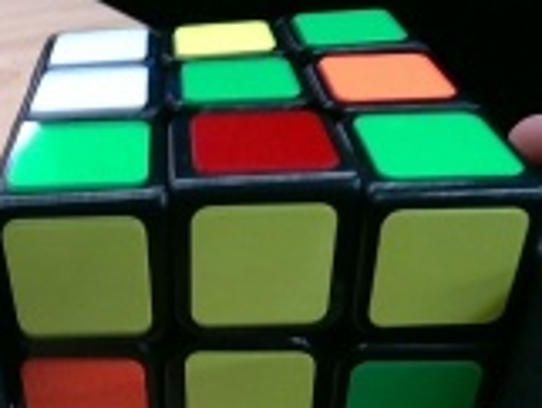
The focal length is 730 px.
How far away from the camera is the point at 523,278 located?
8.3 centimetres

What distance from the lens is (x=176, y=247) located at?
0.252ft

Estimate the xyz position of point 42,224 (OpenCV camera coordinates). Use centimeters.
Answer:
(-2.4, 0.2, 7.4)

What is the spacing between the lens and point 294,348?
0.274 feet

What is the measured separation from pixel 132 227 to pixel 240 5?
1.221 metres

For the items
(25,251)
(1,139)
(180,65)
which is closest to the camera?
(25,251)

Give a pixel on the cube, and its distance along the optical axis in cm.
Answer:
[260, 308], 8.1 cm

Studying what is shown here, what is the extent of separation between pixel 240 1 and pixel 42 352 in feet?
3.996

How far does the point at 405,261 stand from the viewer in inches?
3.15

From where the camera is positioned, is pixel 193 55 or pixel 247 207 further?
pixel 193 55

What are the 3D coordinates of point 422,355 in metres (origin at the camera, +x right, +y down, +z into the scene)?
(0.017, 0.017, 0.085)

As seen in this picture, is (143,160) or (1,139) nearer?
(143,160)

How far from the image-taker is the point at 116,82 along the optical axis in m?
0.094

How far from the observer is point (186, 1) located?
1.295 meters

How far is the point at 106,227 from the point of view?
75mm

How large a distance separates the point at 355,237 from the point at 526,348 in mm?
24

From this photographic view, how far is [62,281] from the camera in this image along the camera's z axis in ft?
0.254
